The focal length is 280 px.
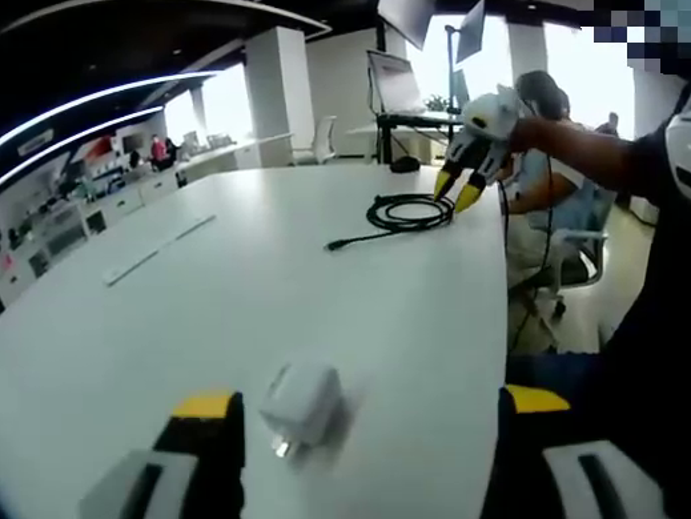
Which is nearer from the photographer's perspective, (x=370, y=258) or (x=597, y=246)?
(x=370, y=258)

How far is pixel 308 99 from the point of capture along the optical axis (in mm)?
4179

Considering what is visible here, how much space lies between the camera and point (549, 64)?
2613 mm

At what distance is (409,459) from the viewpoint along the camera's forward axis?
0.438ft

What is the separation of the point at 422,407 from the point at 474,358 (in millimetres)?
60

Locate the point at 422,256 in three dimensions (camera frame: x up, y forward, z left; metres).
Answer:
(0.004, 0.332, -0.093)

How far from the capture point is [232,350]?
234 millimetres

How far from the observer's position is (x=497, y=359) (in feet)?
0.607

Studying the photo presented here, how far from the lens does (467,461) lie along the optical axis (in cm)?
12.4

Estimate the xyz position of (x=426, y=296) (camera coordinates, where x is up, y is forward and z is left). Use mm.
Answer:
(-36, 268, -80)

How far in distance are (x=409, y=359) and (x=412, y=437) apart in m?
0.066

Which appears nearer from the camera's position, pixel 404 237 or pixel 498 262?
pixel 498 262

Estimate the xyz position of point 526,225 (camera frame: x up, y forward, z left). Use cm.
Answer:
(12.0, 81.1, -61.2)

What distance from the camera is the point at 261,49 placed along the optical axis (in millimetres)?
3430

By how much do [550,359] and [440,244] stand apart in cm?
26.1

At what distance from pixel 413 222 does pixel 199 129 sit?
272.01 inches

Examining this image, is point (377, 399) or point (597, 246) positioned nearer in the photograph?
point (377, 399)

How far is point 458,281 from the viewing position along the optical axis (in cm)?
28.0

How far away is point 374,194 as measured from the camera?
56.3 centimetres

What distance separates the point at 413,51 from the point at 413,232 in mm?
4698

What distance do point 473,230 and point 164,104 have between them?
26.826 feet

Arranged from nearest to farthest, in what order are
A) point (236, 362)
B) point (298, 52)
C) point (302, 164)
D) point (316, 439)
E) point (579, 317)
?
1. point (316, 439)
2. point (236, 362)
3. point (579, 317)
4. point (302, 164)
5. point (298, 52)

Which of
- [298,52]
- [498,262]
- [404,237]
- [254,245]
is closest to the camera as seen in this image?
[498,262]
